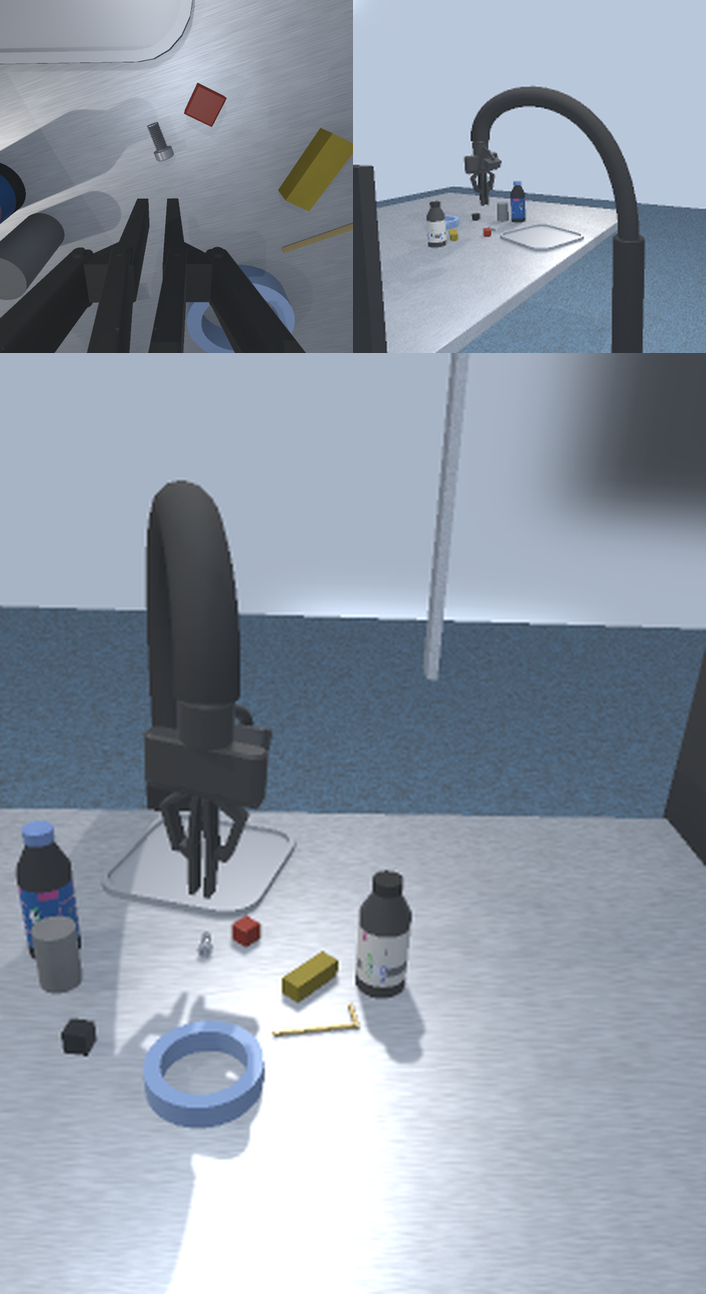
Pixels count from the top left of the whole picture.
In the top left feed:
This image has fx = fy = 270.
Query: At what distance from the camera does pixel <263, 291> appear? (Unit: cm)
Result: Pixel <263, 291> sits about 24.6 centimeters away.
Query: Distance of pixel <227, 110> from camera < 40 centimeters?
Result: Yes
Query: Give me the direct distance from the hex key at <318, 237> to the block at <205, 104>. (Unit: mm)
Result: ~163 millimeters
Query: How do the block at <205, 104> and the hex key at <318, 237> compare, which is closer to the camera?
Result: Closer: the block
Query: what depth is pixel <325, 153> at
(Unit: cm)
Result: Its depth is about 19.9 centimeters.
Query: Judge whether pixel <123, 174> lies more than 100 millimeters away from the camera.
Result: Yes
